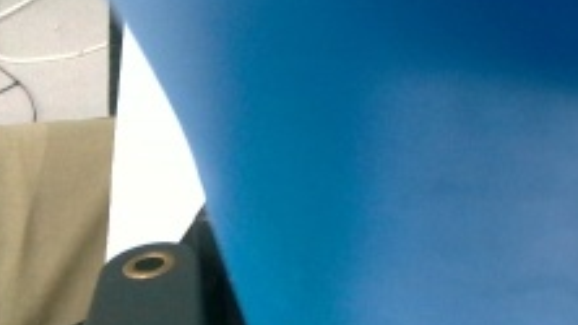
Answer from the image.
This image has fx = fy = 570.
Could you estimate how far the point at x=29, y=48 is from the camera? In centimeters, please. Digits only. 144.4
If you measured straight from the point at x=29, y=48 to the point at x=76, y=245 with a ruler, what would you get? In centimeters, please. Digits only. 123.2
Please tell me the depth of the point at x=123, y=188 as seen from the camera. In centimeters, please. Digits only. 22.3
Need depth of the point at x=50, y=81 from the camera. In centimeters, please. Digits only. 135.3
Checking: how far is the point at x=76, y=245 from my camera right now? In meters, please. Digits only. 0.356
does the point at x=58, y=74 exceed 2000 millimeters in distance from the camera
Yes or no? No
